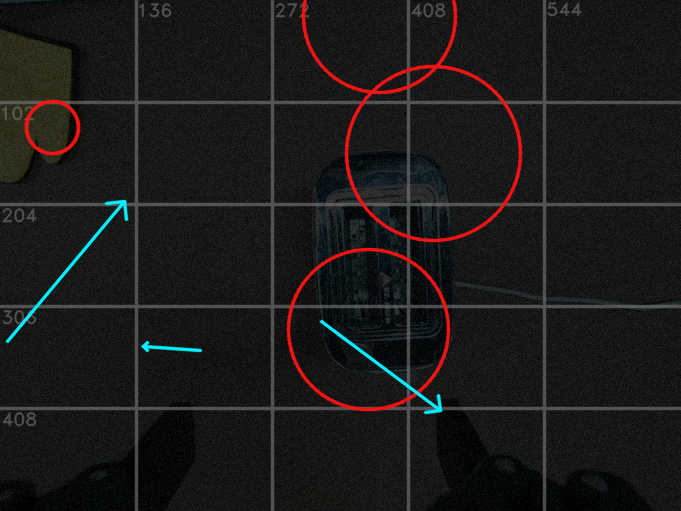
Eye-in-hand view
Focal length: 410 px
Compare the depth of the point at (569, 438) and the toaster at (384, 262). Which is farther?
the point at (569, 438)
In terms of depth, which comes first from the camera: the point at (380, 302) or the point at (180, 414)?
the point at (180, 414)
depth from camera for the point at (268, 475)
26.2 inches
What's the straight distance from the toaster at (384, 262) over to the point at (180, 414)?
13.2 inches
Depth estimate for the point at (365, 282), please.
19.7 inches
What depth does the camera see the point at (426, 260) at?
18.4 inches
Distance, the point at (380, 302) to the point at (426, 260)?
2.8 inches
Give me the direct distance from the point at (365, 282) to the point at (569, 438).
17.7 inches
